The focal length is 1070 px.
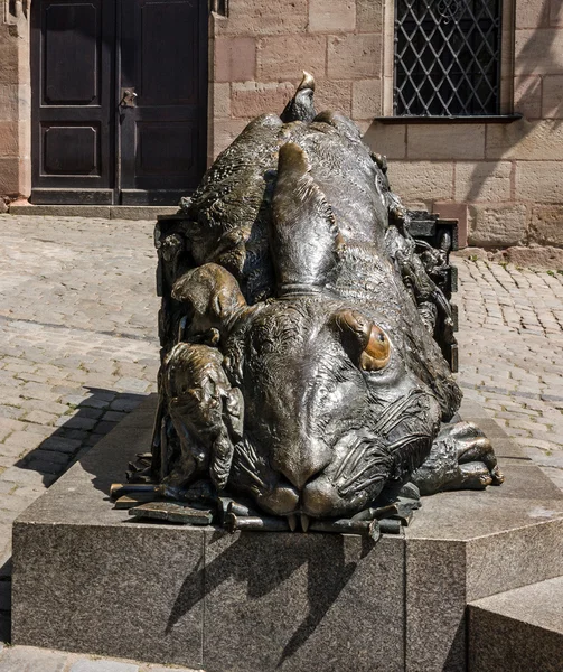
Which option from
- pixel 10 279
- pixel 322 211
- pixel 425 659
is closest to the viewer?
pixel 425 659

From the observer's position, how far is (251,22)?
13203 millimetres

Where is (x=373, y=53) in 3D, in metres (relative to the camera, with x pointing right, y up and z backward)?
(1.11, 3.42, -12.95)

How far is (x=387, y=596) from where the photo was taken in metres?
3.00

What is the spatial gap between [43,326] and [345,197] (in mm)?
4759

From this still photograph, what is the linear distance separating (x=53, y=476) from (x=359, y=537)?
8.31 feet

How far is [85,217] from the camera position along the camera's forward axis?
13500 millimetres

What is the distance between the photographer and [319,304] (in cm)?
330

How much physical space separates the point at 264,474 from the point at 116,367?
4.33 metres

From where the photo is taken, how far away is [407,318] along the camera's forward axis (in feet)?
11.7

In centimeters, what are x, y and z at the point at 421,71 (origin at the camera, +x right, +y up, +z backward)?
(172, 325, -1312)

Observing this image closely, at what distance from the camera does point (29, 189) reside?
1412 cm

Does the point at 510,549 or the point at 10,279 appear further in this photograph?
the point at 10,279

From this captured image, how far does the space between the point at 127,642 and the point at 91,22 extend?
12.0m

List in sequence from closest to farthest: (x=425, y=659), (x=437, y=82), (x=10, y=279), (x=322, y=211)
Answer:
(x=425, y=659) → (x=322, y=211) → (x=10, y=279) → (x=437, y=82)

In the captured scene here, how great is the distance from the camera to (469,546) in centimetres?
296

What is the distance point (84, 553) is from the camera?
10.2ft

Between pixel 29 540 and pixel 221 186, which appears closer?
pixel 29 540

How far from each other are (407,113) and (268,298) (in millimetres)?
10134

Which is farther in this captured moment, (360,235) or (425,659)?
(360,235)

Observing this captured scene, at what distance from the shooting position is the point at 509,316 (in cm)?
970

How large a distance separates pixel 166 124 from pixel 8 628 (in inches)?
439

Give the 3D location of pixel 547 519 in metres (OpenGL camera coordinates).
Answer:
(0.81, -0.56, -3.26)
